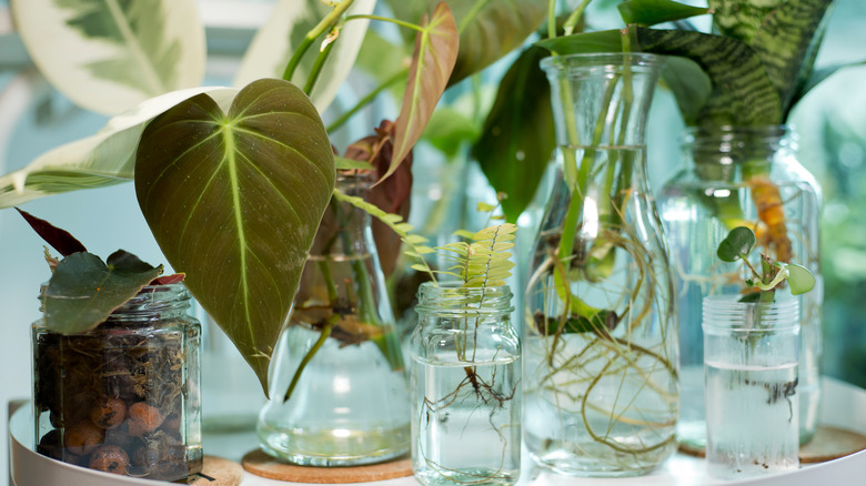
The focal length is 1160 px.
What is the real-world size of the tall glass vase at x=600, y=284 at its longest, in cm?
roughly 25.3 centimetres
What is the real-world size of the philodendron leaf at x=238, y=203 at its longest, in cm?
roughly 15.6 centimetres
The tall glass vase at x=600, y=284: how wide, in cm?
roughly 8.4 centimetres
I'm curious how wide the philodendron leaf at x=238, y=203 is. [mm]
roughly 97 millimetres
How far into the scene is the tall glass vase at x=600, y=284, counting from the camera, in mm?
roughly 695 millimetres
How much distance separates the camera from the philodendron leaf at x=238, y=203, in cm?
roughly 60.3 centimetres
